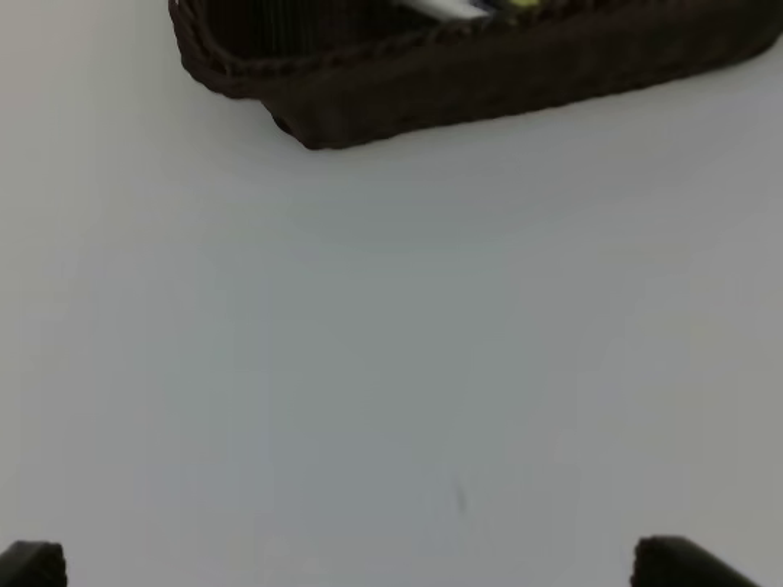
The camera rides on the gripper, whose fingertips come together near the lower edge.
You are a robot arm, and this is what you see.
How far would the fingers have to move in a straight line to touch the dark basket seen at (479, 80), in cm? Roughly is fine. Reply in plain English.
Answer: The dark basket sits 33 centimetres from the gripper's fingertips.
